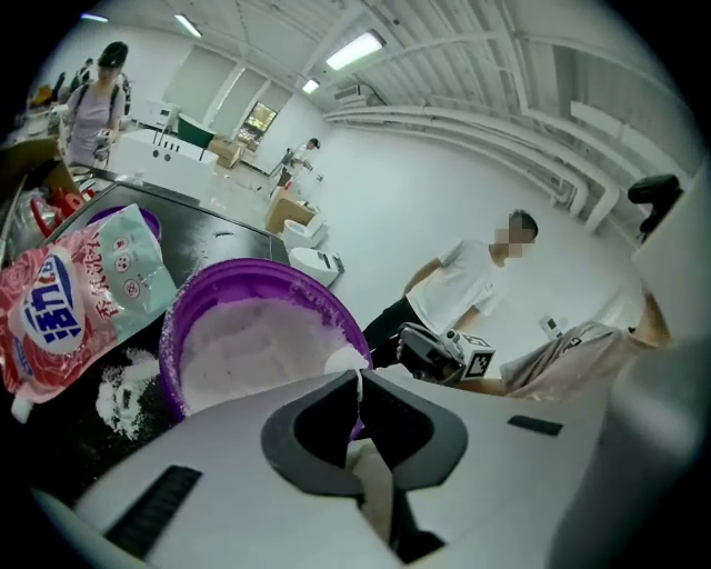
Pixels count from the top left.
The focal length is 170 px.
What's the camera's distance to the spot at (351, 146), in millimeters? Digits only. 2776
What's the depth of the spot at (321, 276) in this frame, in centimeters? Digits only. 200.5
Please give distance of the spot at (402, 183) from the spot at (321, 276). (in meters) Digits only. 1.505
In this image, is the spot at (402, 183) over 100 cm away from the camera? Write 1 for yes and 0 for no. 1
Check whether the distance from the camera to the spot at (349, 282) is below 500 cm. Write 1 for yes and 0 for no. 1
